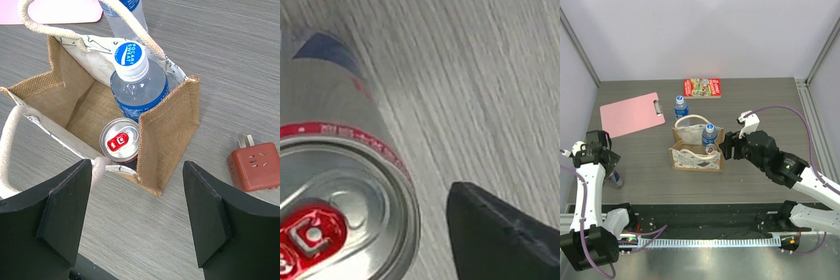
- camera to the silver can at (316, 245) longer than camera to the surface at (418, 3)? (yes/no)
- no
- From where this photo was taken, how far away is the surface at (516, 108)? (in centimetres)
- around 28 centimeters
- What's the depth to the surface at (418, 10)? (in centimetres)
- around 25 centimeters
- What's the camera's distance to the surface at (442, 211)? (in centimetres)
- around 29 centimeters
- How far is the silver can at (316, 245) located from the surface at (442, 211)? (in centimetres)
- around 16 centimeters
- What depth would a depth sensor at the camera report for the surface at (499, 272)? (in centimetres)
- around 12 centimeters
